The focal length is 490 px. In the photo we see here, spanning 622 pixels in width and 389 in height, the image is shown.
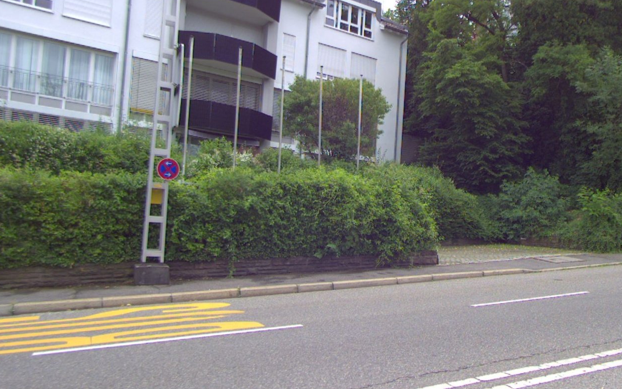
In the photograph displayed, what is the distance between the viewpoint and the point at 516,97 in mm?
23948

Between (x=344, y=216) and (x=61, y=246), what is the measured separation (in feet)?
19.4

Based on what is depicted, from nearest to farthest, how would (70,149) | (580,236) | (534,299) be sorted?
1. (534,299)
2. (70,149)
3. (580,236)

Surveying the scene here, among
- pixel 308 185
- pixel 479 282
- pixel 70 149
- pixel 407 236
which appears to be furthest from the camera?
pixel 70 149

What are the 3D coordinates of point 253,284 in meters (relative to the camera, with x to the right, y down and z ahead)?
(-1.10, 1.67, 9.55)

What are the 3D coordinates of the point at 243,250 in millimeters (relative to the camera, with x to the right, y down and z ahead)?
(-1497, 1208, 11098)

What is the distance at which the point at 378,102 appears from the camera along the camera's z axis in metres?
19.7

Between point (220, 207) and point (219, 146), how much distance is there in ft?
19.5

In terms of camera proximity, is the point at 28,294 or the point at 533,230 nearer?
the point at 28,294

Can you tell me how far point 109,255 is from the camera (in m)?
10.1

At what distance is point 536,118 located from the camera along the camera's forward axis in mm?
25361

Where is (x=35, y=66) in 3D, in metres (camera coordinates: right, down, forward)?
(-10.83, -4.85, 20.39)

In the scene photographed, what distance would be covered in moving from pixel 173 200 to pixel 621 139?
18.5 metres

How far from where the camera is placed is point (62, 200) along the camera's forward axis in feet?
31.8

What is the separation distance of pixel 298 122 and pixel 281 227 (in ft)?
28.4

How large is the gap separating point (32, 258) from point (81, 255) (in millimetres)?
810

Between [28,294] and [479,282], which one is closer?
[28,294]

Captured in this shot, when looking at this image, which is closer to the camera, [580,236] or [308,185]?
[308,185]

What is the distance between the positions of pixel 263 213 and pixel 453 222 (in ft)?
36.9

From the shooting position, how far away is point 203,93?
23282 mm

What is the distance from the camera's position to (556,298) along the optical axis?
8.03 metres

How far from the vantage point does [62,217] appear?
9.72 metres

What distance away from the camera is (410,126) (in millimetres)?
33137
